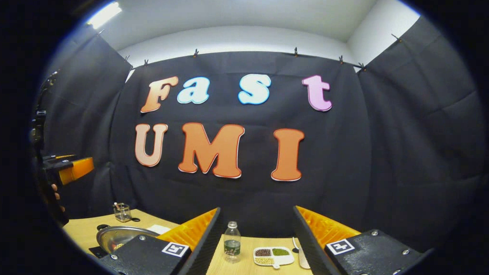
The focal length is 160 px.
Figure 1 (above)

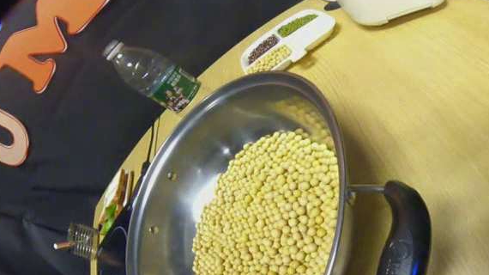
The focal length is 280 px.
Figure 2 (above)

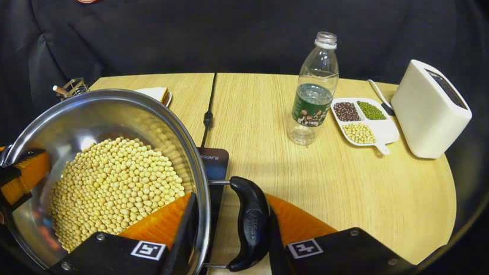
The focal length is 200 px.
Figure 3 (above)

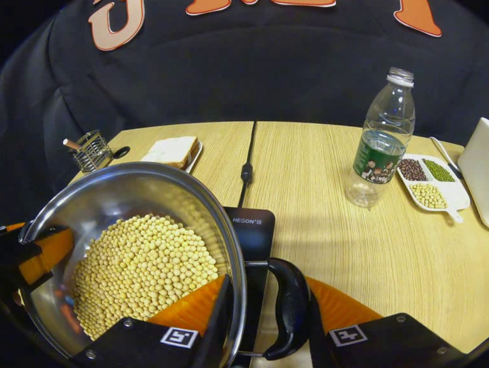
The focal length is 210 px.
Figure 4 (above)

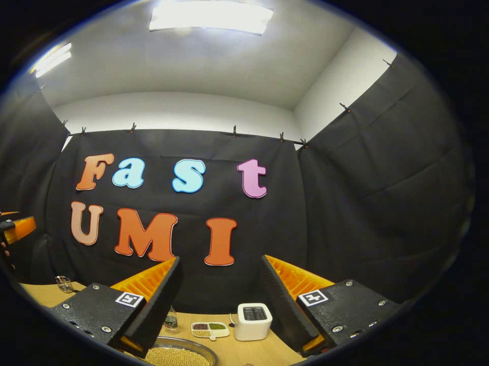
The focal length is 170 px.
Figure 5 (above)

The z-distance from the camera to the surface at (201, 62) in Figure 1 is 1000mm.
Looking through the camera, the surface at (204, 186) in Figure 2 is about 297mm away.
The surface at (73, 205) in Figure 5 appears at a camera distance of 594mm.
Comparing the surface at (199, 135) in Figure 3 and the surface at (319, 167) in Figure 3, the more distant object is the surface at (199, 135) in Figure 3.
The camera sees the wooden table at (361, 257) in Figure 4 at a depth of 231mm.
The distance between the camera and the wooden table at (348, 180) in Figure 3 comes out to 310mm.
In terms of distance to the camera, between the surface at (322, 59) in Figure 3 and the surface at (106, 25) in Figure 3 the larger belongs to the surface at (106, 25) in Figure 3.
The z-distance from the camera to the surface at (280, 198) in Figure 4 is 329mm.
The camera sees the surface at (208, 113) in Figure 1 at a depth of 855mm.
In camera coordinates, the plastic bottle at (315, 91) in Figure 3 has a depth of 270mm.
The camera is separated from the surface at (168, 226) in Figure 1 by 622mm.
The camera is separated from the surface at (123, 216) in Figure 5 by 715mm.
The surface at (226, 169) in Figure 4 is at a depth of 404mm.
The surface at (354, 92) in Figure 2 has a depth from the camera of 236mm.
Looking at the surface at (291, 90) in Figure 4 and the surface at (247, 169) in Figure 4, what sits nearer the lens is the surface at (247, 169) in Figure 4.
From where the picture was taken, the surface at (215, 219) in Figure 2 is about 259mm away.
